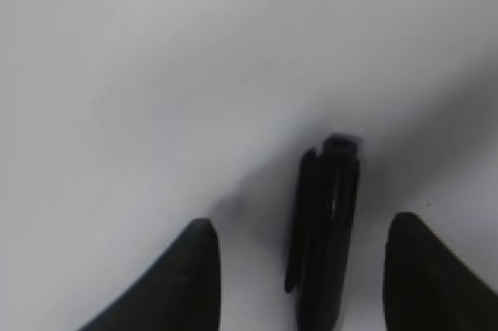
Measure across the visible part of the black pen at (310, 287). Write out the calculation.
True size ≈ 1.4 cm
Opposite edges: (284, 284), (342, 292)
Size in the image = √((342 − 284)² + (292 − 284)²) = 59 px
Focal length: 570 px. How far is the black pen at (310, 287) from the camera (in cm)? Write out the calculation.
Depth = focal length × true size ÷ size in the image = 570 × 1.4 ÷ 59 = 13.5 cm
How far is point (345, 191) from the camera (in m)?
0.121
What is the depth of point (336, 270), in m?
0.131
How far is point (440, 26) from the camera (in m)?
0.113
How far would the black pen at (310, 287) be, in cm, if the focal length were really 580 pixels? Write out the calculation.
Depth = focal length × true size ÷ size in the image = 580 × 1.4 ÷ 59 = 13.8 cm
